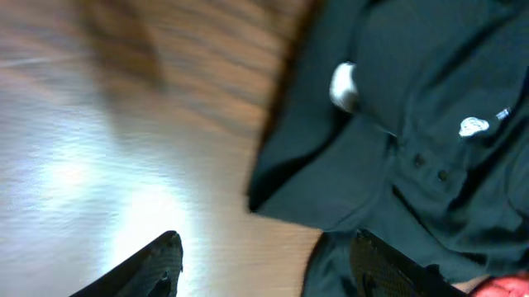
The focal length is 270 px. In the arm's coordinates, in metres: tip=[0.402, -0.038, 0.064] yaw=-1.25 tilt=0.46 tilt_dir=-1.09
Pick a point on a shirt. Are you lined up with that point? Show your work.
Shirt: pixel (413, 98)
Spot straight below the gripper: (208, 162)
Gap right in the picture ≈ 0.163 m
Gap up in the picture ≈ 0.026 m
Picture right, in the arm's axes = (cos(yaw), sin(yaw)) = (cos(-1.25), sin(-1.25)) = (0.315, -0.949)
Picture up, in the arm's axes = (-sin(yaw), cos(yaw)) = (0.949, 0.315)
Move = gap right * picture right + gap up * picture up = 0.163 * (0.315, -0.949) + 0.026 * (0.949, 0.315) = (0.076, -0.146) m
New position = tip + move = (0.402, -0.038) + (0.076, -0.146) = (0.478, -0.184) m
Distance to move = sqrt(0.076^2 + (-0.146)^2) = 0.165 m
Lined up (within 0.02 m)? 0.165 >= 0.02, so no
